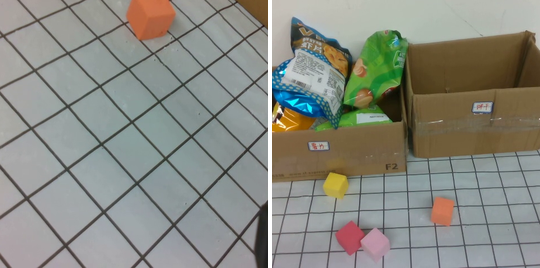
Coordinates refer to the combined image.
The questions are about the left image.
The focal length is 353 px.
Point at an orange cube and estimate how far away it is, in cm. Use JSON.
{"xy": [151, 14], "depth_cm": 36.4}
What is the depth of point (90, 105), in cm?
33.8
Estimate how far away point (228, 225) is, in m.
0.325
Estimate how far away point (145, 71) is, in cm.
37.7
